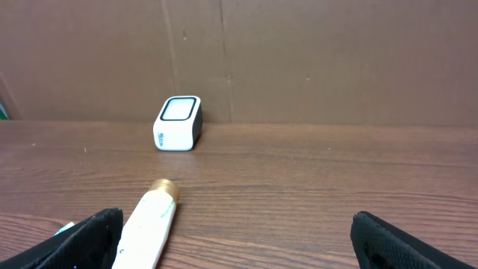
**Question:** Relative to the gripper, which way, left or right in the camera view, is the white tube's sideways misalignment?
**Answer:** left

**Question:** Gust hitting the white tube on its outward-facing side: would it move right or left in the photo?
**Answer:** right

